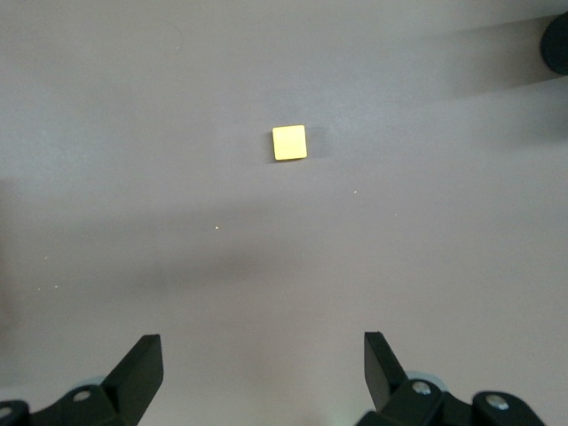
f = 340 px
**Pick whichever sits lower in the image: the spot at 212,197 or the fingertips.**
the fingertips

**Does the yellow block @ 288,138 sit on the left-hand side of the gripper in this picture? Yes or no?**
no

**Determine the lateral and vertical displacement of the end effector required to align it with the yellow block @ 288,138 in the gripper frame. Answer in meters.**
right: 0.018 meters / up: 0.133 meters

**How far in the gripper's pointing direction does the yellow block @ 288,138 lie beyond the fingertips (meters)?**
0.376 meters

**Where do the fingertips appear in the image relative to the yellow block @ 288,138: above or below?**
below

